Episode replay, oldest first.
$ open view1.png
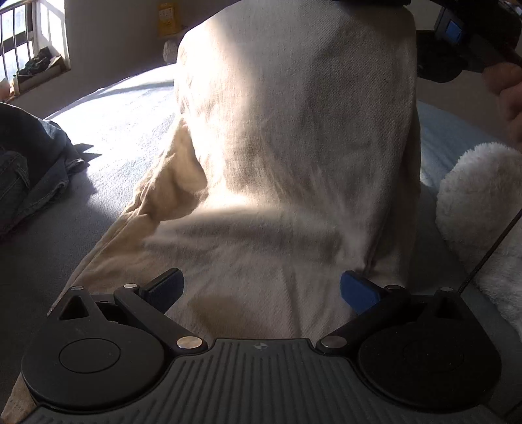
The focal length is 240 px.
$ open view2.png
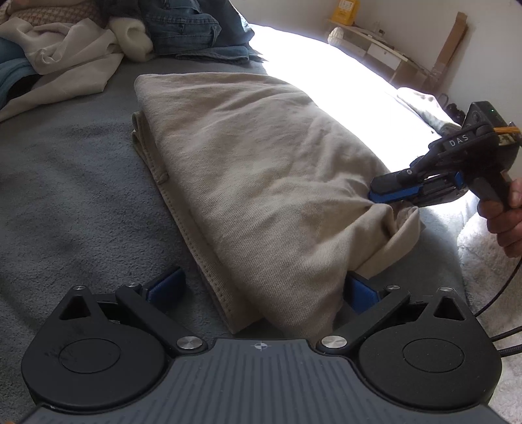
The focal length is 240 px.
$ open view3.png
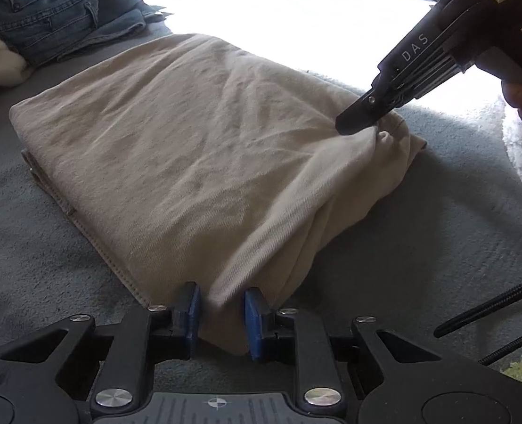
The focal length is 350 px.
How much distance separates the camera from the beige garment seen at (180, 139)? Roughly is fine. 0.22 m.
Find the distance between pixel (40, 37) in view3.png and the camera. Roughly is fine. 0.37 m.
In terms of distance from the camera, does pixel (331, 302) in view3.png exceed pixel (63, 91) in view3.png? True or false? False.
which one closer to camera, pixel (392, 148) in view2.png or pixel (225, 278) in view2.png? Pixel (225, 278) in view2.png.
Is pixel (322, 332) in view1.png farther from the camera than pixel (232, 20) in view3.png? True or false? False.
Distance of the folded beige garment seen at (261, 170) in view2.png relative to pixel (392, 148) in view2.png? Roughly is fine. 0.31 m.
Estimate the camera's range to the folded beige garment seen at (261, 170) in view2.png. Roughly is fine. 0.16 m.
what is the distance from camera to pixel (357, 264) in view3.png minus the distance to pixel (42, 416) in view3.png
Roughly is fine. 0.16 m.
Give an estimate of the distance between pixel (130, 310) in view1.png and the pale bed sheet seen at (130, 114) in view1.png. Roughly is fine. 0.48 m.
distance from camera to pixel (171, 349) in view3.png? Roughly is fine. 0.10 m.
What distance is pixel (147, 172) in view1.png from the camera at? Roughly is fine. 0.25 m.
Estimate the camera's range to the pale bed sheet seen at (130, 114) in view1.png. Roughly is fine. 0.42 m.
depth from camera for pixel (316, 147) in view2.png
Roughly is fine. 0.20 m.
